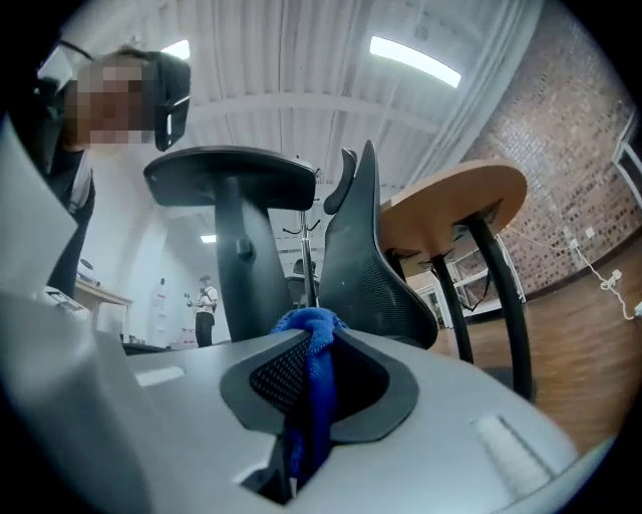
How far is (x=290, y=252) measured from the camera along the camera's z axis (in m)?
4.318

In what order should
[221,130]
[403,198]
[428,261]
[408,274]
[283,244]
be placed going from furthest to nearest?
1. [283,244]
2. [221,130]
3. [408,274]
4. [428,261]
5. [403,198]

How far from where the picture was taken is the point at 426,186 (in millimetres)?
269

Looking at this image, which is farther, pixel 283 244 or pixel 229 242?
pixel 283 244

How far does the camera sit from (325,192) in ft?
8.654

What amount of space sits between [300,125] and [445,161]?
229.6cm

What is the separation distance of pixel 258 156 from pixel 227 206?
2.45 inches

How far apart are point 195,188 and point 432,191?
42.4cm

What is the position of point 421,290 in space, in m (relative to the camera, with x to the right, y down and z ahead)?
(1.664, 0.589, 2.272)

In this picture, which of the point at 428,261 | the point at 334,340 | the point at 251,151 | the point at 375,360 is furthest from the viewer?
the point at 428,261

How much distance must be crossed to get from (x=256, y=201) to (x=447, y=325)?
8.747ft

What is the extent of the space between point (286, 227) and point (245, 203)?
11.649ft

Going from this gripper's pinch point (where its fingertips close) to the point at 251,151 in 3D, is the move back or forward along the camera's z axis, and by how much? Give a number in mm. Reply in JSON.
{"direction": "forward", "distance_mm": 25}

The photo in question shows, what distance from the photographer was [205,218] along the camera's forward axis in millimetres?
2818

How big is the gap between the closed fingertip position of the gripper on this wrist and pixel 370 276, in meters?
0.195

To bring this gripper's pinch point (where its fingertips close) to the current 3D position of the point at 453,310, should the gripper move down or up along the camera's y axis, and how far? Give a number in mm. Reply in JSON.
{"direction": "down", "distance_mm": 242}

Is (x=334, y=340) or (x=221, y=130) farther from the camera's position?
(x=221, y=130)

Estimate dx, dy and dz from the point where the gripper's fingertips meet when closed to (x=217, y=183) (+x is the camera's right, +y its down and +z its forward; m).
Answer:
(-0.110, -0.133, 0.031)

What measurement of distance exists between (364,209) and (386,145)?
7.993 ft

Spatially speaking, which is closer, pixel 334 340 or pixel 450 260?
pixel 334 340

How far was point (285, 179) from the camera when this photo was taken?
162 mm

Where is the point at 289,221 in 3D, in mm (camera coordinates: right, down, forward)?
(-778, -789, 3376)

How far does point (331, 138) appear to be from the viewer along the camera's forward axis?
1858 millimetres

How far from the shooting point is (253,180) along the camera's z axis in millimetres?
148

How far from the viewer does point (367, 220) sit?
31.6 cm

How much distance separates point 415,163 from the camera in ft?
7.284

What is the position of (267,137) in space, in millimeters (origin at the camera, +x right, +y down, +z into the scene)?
(-788, -1670, 1740)
